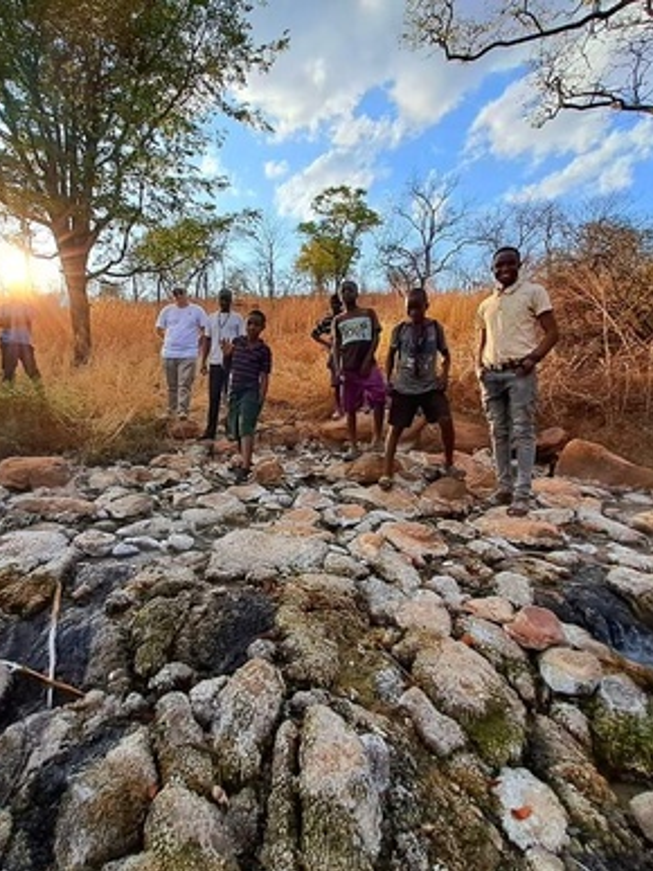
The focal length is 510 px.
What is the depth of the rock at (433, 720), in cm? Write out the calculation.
Endpoints: (401, 695), (459, 750)
Real size ≈ 27.9 cm
Size in pixels = sqrt((459 - 401)^2 + (750 - 695)^2) = 80 px
Depth = focal length * real size / size in pixels = 510 * 27.9 / 80 = 177.9 cm
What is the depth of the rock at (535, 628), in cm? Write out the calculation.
Endpoints: (506, 628), (562, 628)
Real size ≈ 25.0 cm
Size in pixels = 562 - 506 = 56 px
Depth = focal length * real size / size in pixels = 510 * 25.0 / 56 = 227.7 cm
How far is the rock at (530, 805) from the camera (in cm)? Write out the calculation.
Endpoints: (521, 767), (521, 850)
Real size ≈ 24.9 cm
Size in pixels = 850 - 767 = 83 px
Depth = focal length * real size / size in pixels = 510 * 24.9 / 83 = 153.0 cm
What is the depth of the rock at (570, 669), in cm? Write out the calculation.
Endpoints: (539, 672), (602, 672)
Real size ≈ 25.3 cm
Size in pixels = 602 - 539 = 63 px
Depth = focal length * real size / size in pixels = 510 * 25.3 / 63 = 204.8 cm
